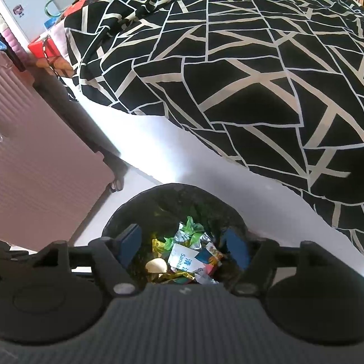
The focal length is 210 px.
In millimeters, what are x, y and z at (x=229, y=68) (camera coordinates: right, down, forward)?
(45, -110, 179)

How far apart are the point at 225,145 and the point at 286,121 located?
0.104 meters

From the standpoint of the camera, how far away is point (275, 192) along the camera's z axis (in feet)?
1.190

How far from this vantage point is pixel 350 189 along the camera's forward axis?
160mm

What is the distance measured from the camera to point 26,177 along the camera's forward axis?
1.722ft

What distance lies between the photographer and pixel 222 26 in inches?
8.75

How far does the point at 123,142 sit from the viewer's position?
2.293 feet

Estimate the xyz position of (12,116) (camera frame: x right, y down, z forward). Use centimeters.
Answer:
(-46.1, -17.4, 40.5)

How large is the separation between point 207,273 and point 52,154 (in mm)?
583

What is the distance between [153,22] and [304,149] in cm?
30.2

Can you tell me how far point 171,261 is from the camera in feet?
1.591

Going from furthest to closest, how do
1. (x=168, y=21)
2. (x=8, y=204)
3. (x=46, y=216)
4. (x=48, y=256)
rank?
(x=46, y=216) > (x=8, y=204) > (x=168, y=21) > (x=48, y=256)

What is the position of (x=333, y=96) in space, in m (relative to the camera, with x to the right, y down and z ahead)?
(0.138, -0.078, 0.141)

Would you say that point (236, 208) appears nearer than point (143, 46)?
No

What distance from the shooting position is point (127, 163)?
95.4 cm

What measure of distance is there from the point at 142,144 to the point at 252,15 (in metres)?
0.443

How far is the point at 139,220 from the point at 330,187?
0.415 meters

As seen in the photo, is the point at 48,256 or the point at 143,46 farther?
the point at 143,46

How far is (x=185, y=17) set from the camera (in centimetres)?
26.0

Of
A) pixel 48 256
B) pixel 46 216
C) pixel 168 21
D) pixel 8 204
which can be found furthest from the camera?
pixel 46 216

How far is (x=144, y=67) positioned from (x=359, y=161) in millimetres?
246

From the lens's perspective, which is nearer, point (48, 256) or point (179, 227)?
point (48, 256)

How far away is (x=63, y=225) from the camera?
74.6 centimetres
